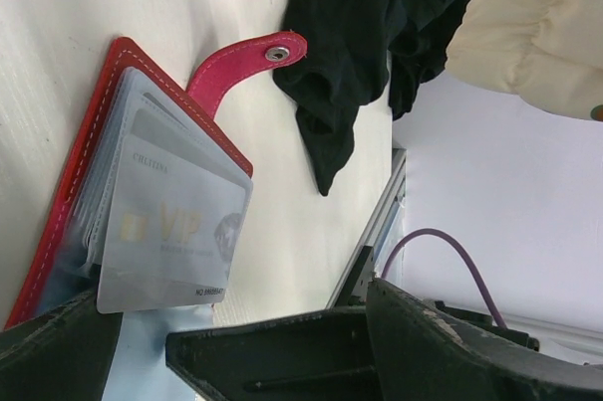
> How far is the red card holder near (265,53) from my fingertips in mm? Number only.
101
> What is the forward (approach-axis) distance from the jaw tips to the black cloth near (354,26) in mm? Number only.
191
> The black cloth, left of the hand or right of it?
right
